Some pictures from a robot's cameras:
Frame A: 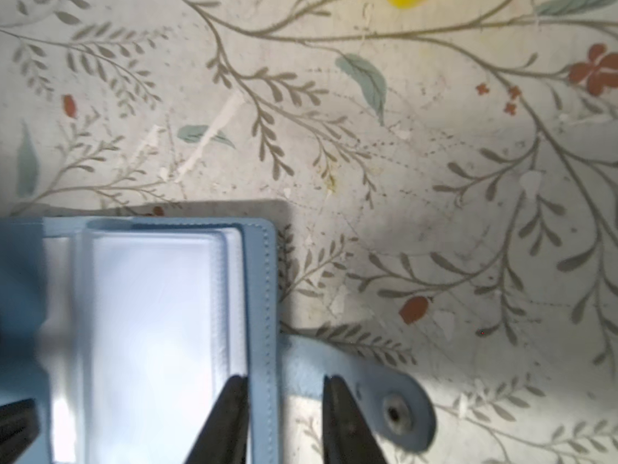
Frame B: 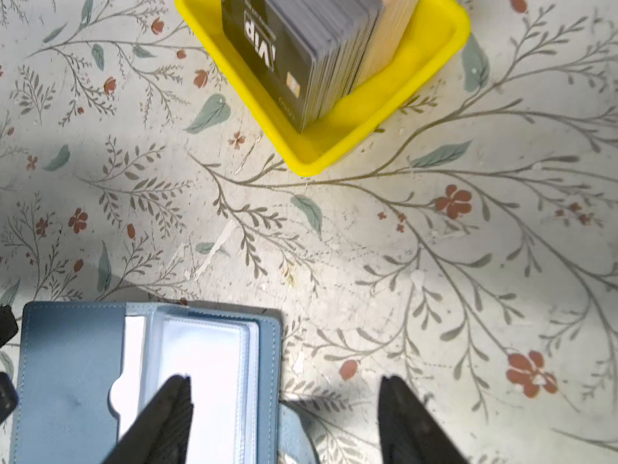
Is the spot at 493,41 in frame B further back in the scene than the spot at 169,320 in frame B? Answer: no
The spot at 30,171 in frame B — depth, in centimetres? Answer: 26.7 cm
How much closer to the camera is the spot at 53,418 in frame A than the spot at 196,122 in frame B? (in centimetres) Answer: 7.7 cm
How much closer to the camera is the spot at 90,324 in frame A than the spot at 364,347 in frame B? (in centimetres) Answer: 6.0 cm
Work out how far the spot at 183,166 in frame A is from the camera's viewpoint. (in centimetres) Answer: 14.1 cm
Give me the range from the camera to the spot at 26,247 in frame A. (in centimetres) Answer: 13.8 cm
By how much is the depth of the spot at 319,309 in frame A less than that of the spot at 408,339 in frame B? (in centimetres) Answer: 4.8 cm
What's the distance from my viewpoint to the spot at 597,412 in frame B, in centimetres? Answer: 16.6 cm
